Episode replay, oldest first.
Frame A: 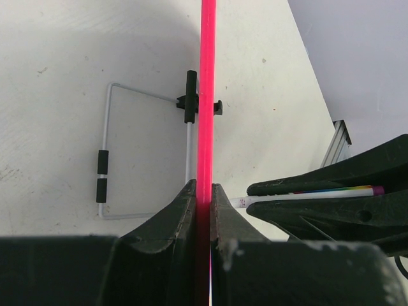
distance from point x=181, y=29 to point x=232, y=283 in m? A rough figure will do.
0.41 metres
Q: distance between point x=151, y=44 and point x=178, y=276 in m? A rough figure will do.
0.34 metres
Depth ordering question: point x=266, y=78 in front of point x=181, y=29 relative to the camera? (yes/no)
no
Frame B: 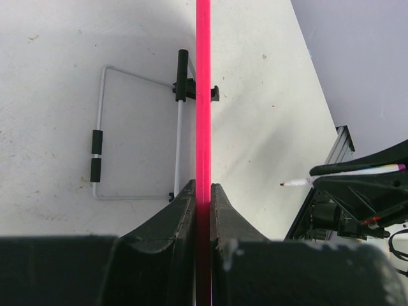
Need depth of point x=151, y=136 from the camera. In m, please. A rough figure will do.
0.36 metres
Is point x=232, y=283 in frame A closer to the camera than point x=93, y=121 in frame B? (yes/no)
yes
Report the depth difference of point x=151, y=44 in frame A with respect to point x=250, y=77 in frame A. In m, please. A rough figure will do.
-0.14 metres
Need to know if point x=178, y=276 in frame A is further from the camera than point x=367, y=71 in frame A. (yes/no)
no
